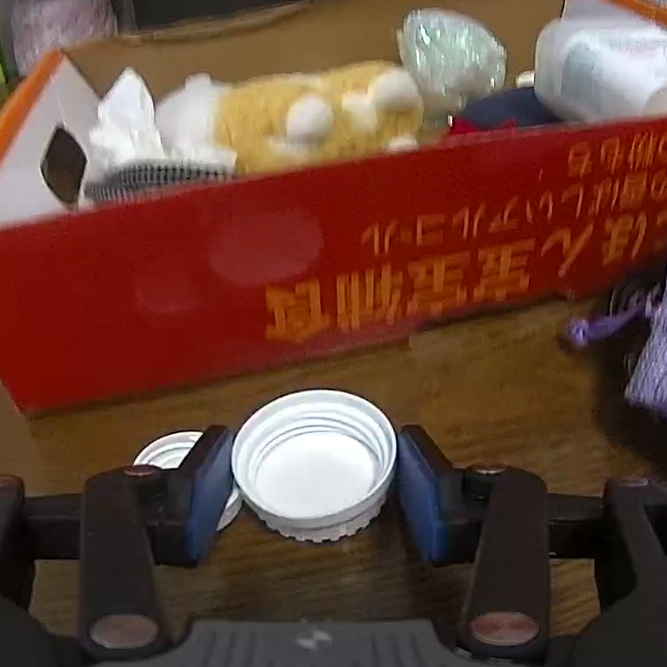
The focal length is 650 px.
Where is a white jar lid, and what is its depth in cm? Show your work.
Position in the image: (314, 458)
Opposite edges: (314, 390), (314, 541)
Size in pixels = 541 − 390 = 151 px
Real size ≈ 3.8 cm
Distance from the camera = focal length × real size ÷ size in pixels = 650 × 3.8 ÷ 151 = 16.4 cm
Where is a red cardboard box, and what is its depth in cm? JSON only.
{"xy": [270, 270], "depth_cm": 17.9}
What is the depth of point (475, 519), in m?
0.097
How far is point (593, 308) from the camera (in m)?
0.214
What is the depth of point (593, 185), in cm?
18.5
